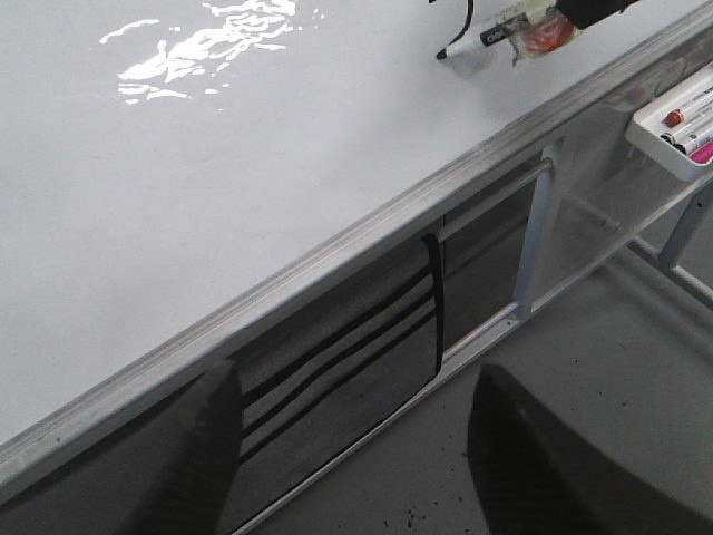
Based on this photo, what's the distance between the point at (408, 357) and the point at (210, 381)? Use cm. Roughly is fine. 50 centimetres
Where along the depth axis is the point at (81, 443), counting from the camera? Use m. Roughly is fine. 0.30 metres
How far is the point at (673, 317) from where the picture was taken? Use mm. 1191 millimetres
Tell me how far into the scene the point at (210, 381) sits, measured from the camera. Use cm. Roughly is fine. 10 centimetres
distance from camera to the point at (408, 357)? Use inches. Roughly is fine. 23 inches
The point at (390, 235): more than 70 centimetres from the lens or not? no
